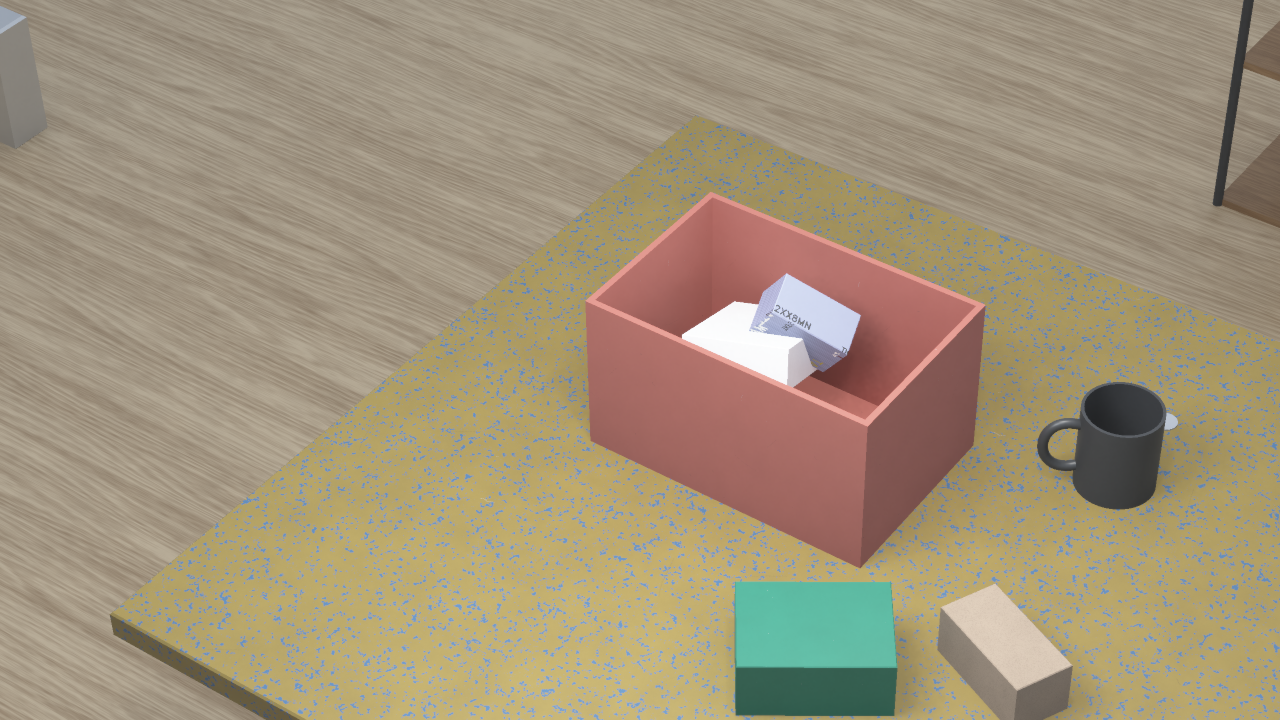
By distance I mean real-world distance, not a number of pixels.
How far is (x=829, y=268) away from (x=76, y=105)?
1.967 metres

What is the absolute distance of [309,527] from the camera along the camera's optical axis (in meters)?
2.464

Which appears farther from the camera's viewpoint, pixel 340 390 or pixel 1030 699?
pixel 340 390

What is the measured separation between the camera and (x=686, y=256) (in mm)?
2556

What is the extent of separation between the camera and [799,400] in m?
2.337

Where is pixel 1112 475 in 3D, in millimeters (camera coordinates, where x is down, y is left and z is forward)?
(104, -427, 2440)

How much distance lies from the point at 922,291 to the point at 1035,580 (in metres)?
0.281

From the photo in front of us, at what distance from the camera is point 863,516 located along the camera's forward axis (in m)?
2.372

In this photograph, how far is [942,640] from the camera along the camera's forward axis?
231.8 centimetres

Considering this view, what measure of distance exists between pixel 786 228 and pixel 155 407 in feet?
4.449

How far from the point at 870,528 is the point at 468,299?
57.67 inches

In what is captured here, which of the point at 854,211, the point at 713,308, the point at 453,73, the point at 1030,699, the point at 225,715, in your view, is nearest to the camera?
the point at 1030,699

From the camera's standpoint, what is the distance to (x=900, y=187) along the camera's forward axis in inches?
155.78

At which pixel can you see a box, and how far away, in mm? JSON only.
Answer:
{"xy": [1004, 656], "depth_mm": 2254}

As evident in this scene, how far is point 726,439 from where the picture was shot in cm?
242.6

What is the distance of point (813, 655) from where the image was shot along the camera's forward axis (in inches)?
88.55

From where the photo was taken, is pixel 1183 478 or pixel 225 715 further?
pixel 225 715

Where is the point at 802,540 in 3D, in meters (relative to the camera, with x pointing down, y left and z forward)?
(0.163, -0.147, 2.439)
